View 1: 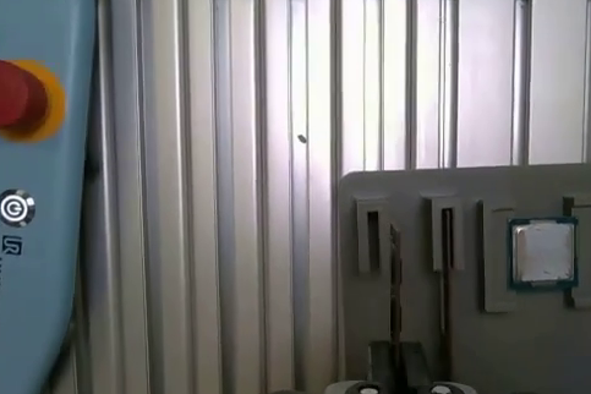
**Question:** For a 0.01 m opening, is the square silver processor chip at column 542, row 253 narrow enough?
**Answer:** No.

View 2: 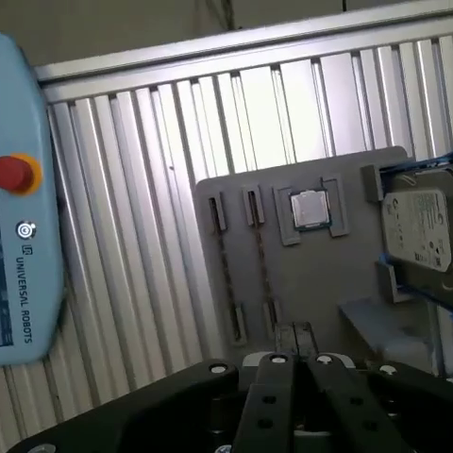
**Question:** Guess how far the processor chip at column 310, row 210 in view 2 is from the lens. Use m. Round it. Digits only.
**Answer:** 0.35

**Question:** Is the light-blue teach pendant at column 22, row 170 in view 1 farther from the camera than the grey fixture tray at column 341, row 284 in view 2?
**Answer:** No.

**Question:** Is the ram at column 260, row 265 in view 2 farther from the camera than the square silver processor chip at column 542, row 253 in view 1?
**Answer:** Yes.

